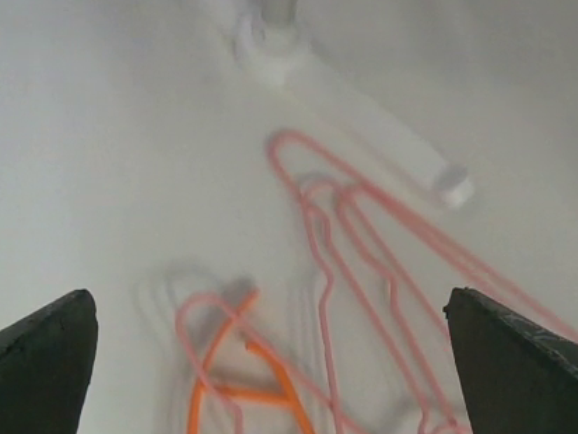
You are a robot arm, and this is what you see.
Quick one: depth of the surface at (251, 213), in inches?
Approximately 16.5 inches

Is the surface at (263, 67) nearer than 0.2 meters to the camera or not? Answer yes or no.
No

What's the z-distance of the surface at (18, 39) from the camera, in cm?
Approximately 45.2 centimeters

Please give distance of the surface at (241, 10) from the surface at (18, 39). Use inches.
Approximately 6.7 inches

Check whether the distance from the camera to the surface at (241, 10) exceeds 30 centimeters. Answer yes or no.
Yes

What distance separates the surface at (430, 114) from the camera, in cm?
Approximately 47.3 centimeters

